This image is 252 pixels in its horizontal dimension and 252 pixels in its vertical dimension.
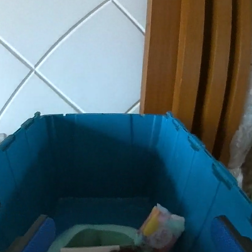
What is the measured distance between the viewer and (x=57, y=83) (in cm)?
72.0

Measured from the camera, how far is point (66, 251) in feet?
0.873

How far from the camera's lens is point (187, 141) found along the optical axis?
15.11 inches

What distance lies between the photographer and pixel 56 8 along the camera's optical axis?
616 mm

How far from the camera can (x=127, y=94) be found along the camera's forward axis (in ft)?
2.620

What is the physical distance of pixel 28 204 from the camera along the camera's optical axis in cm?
36.8

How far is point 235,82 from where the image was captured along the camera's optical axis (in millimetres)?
725

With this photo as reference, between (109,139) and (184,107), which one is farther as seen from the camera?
(184,107)

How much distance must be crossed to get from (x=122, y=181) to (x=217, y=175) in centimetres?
39.4

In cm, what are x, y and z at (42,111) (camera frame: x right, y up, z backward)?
(-34.8, 7.1, -73.7)

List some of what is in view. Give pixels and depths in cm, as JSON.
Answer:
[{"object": "ribbed blue plastic crate", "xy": [106, 160], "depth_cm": 58.2}]

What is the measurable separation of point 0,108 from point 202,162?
30.72 inches

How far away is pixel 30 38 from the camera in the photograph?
24.92 inches

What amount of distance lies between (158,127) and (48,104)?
1.511 feet

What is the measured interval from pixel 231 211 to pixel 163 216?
145 mm

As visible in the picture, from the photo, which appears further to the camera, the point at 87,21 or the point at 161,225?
the point at 87,21

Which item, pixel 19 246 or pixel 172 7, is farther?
pixel 172 7

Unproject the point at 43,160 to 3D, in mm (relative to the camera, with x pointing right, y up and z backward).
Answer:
(-235, -91, -497)
